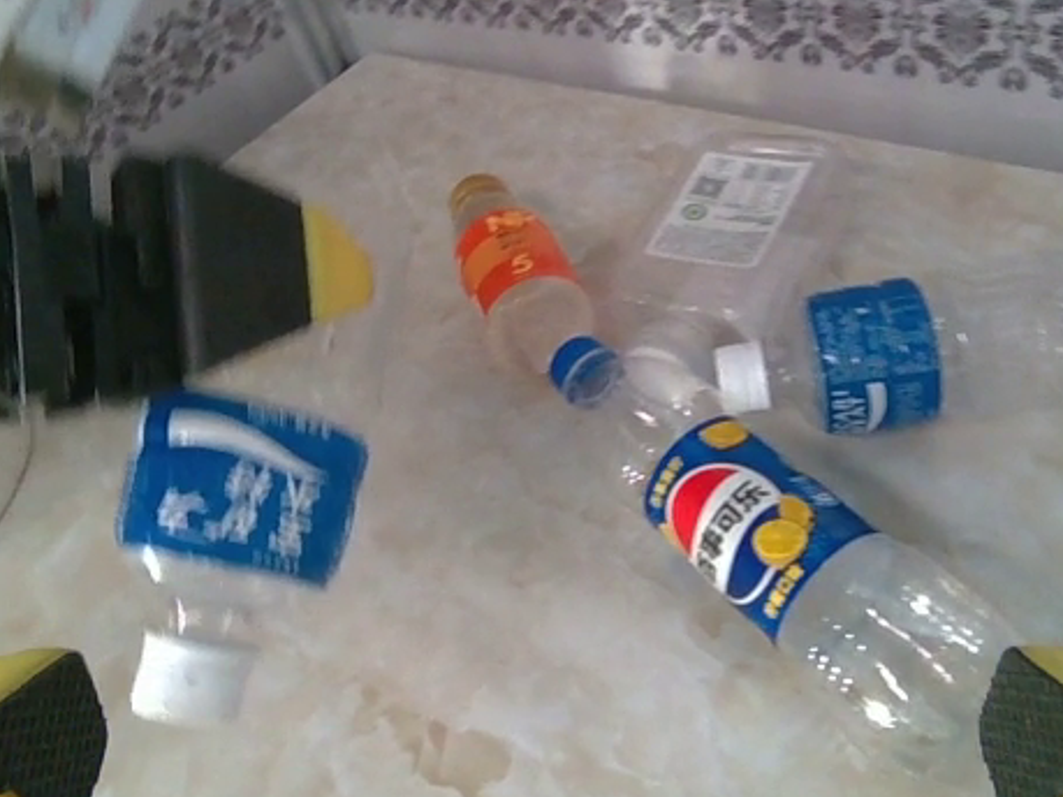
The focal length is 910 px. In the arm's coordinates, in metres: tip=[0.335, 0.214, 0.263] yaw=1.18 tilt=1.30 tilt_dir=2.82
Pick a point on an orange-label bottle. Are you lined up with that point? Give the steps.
Orange-label bottle: at (506, 249)
Going straight down, the gripper lands: below the image
Gap right in the image ≈ -0.063 m
Gap up in the image ≈ 0.339 m
Image right, in the arm's axes = (cos(yaw), sin(yaw)) = (cos(1.18), sin(1.18)) = (0.381, 0.925)
Image up, in the arm's axes = (-sin(yaw), cos(yaw)) = (-0.925, 0.381)
Move = gap right * image right + gap up * image up = -0.063 * (0.381, 0.925) + 0.339 * (-0.925, 0.381) = (-0.338, 0.071) m
Goal = tip + move = (0.335, 0.214) + (-0.338, 0.071) = (-0.003, 0.285) m
Distance to move = sqrt((-0.338)^2 + 0.071^2) = 0.345 m
Lined up (within 0.02 m)? 0.345 >= 0.02, so no
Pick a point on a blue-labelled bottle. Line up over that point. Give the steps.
Blue-labelled bottle: at (897, 640)
Going straight down, the gripper lands: below the image
Gap right in the image ≈ 0.067 m
Gap up in the image ≈ 0.110 m
Image right, in the arm's axes = (cos(yaw), sin(yaw)) = (cos(1.18), sin(1.18)) = (0.381, 0.925)
Image up, in the arm's axes = (-sin(yaw), cos(yaw)) = (-0.925, 0.381)
Move = gap right * image right + gap up * image up = 0.067 * (0.381, 0.925) + 0.110 * (-0.925, 0.381) = (-0.076, 0.104) m
Goal = tip + move = (0.335, 0.214) + (-0.076, 0.104) = (0.259, 0.318) m
Distance to move = sqrt((-0.076)^2 + 0.104^2) = 0.129 m
Lined up before the move (within 0.02 m)? 0.129 >= 0.02, so no
